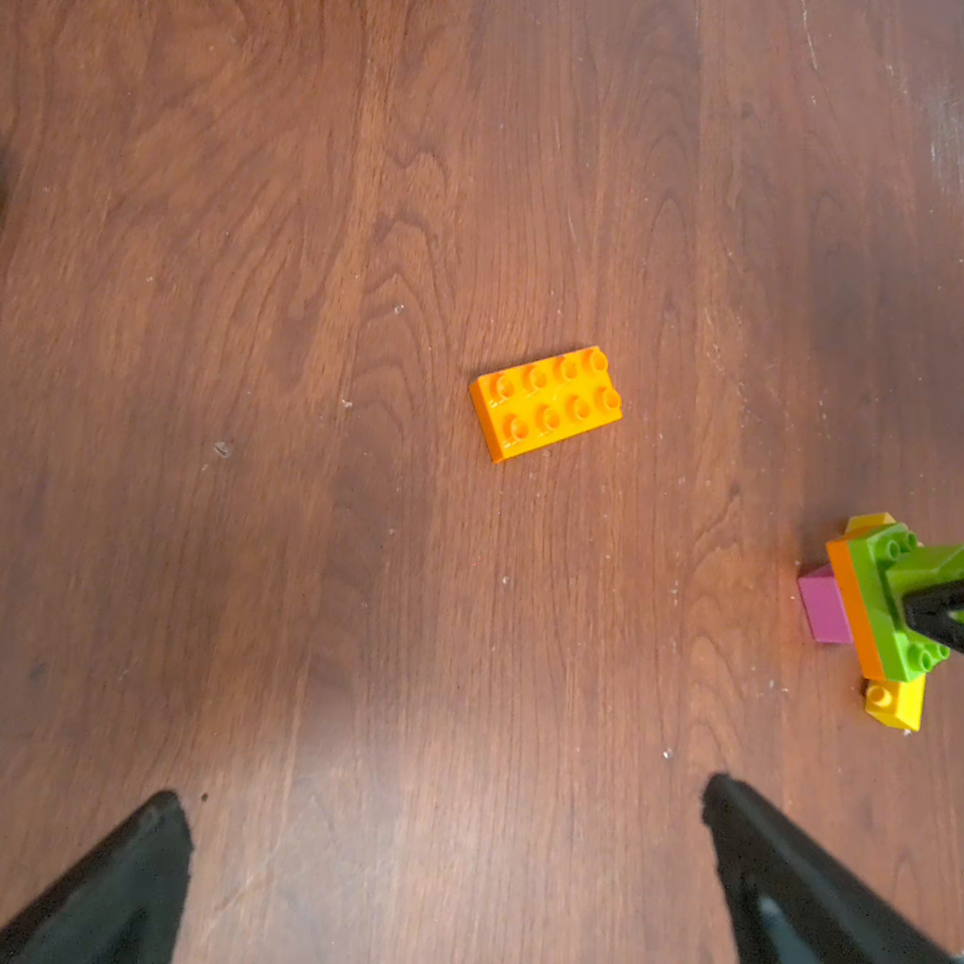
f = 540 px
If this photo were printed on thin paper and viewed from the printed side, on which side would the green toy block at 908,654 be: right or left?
right
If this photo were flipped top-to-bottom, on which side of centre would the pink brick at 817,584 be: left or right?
right
